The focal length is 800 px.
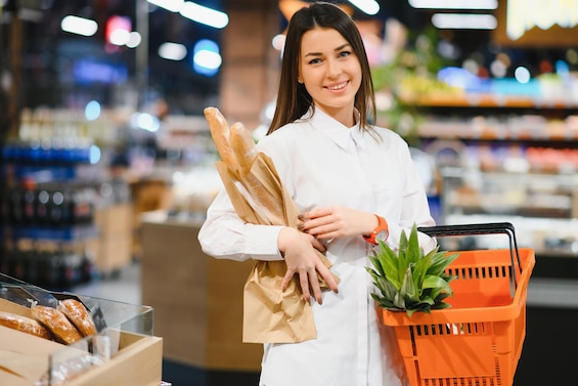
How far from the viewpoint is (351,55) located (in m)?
1.98

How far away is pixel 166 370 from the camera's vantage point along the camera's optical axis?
531cm

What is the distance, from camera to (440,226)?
77.6 inches

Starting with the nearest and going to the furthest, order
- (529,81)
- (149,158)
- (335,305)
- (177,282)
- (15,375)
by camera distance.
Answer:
(15,375)
(335,305)
(177,282)
(529,81)
(149,158)

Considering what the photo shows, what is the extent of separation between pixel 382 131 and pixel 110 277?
7.85 m

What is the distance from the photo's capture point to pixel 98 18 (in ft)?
53.0

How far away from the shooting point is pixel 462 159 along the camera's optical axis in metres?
9.95

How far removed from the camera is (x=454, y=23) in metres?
13.7

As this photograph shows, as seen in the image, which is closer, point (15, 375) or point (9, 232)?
point (15, 375)

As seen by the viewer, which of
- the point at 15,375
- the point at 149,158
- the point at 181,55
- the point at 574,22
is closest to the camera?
the point at 15,375

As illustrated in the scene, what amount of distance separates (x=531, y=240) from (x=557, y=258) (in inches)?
9.7

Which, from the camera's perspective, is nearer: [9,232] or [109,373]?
[109,373]

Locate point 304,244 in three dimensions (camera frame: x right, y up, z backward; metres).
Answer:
(0.04, -0.12, -1.85)

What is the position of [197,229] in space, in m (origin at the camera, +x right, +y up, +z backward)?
(-0.59, -0.24, -5.14)

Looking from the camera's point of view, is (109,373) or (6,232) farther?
(6,232)

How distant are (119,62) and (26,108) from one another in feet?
33.3

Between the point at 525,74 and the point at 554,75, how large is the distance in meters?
0.88

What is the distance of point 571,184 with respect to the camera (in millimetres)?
4884

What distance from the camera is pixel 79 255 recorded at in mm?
8435

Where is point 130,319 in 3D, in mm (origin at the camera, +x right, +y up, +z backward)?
(-357, -286, -1800)

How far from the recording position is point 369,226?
1876 millimetres

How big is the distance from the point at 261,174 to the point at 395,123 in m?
7.29

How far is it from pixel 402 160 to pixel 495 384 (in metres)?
0.61
